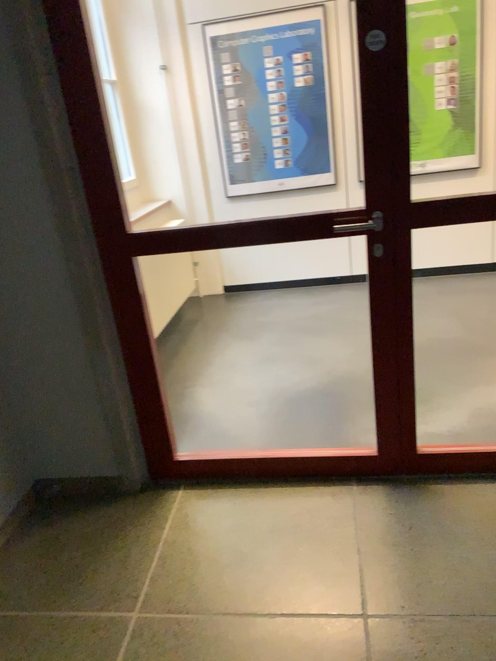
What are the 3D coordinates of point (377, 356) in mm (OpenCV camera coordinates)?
(483, 123, 2039)

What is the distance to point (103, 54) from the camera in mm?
4242

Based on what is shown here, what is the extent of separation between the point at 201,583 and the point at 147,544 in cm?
30

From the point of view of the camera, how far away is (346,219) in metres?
1.88

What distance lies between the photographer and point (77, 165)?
1.93m

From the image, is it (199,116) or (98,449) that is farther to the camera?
(199,116)

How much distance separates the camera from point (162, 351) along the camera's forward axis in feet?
12.3

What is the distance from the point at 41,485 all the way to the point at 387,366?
61.8 inches

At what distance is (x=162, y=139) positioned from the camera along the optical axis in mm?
4496

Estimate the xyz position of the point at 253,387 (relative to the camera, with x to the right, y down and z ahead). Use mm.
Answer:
(36, 367, 3154)

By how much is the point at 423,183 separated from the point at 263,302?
1556 millimetres

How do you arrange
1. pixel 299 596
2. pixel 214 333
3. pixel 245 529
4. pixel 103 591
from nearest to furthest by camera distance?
pixel 299 596
pixel 103 591
pixel 245 529
pixel 214 333

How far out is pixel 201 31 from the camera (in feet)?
13.6

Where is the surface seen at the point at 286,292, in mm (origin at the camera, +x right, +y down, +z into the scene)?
(340, -268, 4684)

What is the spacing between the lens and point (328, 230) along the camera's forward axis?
189 cm

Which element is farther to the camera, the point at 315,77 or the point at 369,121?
the point at 315,77

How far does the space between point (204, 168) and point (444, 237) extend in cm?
207

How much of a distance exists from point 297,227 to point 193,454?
1181 millimetres

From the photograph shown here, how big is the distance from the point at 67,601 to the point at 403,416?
137 cm

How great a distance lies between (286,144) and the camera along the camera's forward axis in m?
4.39

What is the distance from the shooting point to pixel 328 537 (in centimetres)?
197

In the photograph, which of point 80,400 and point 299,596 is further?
point 80,400

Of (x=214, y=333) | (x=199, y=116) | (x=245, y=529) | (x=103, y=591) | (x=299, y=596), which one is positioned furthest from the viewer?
(x=199, y=116)
